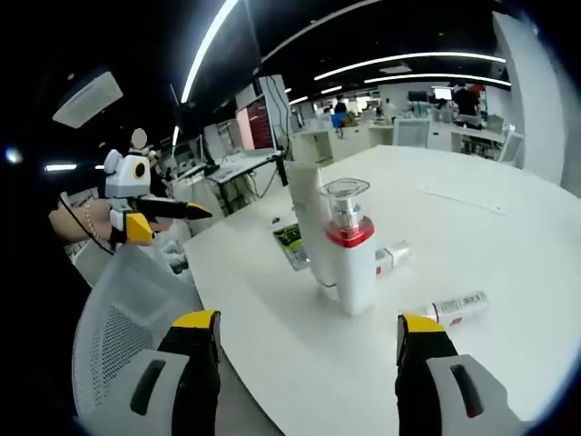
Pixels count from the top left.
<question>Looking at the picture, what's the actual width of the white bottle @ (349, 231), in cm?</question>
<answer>roughly 4.2 centimeters</answer>
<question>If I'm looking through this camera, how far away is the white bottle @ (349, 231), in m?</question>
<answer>roughly 0.162 meters</answer>
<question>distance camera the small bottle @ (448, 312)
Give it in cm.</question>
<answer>roughly 15.3 centimeters</answer>
